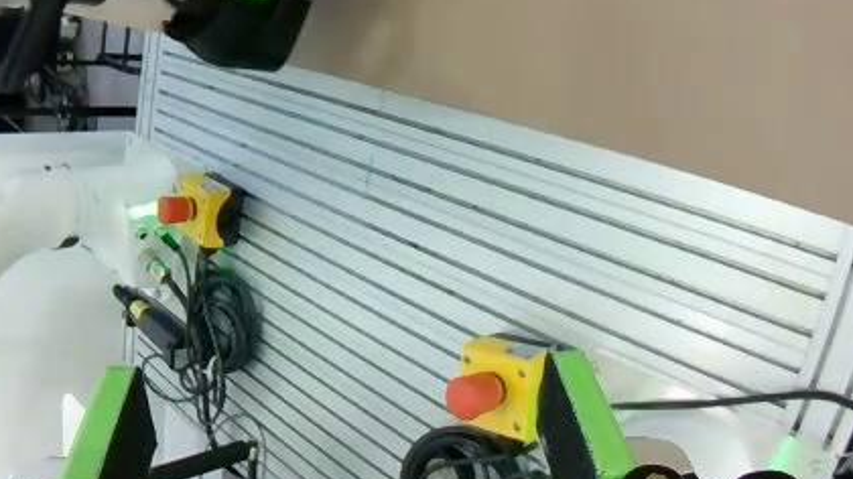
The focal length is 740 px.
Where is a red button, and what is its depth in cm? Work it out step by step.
Position in the image: (476, 394)
Endpoints: (446, 403), (502, 389)
Apparent span = √((502 − 446)² + (403 − 389)²) = 58 px
Real span ≈ 4.8 cm
Distance from the camera = focal length × real span ÷ apparent span = 740 × 4.8 ÷ 58 = 61.2 cm
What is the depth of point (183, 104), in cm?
106.1
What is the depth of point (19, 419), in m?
2.11
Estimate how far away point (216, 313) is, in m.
0.98
